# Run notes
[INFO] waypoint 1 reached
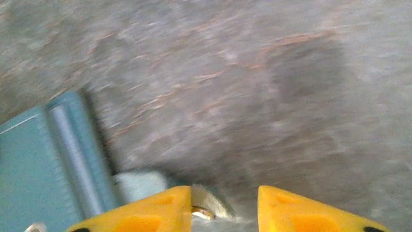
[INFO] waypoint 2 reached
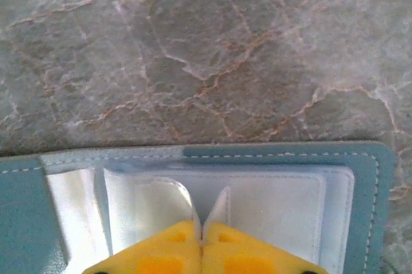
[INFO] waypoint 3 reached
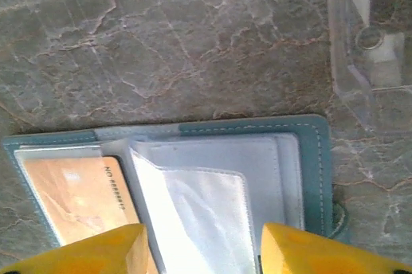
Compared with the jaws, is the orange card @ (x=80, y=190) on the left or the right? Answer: I'd say left.
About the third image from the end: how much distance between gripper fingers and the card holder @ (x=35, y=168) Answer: 9 cm away.
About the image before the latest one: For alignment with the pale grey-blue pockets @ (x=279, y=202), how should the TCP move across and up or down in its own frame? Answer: The move is 2 cm to the right and 1 cm up.
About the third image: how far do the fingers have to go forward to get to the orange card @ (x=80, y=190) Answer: Estimated 5 cm.
